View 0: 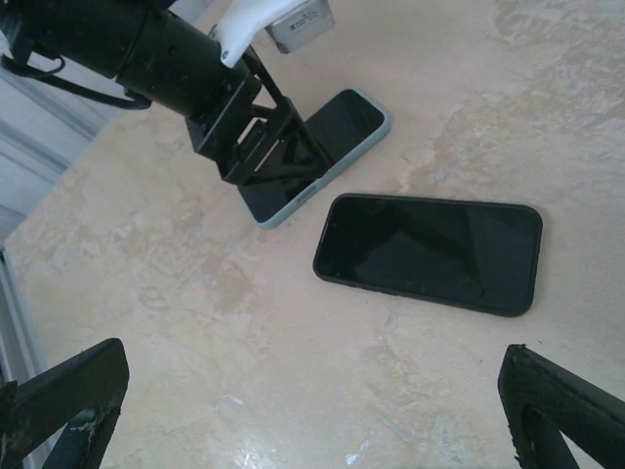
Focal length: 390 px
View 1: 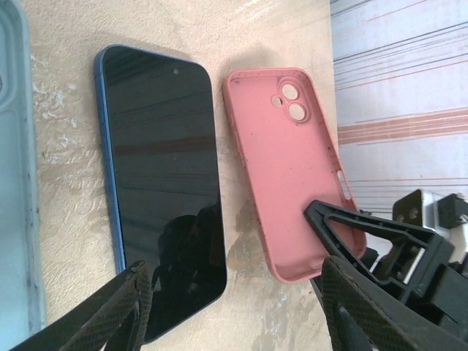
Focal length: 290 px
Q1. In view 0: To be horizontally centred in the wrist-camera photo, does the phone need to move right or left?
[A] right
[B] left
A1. B

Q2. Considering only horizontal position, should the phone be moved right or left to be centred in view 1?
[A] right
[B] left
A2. A

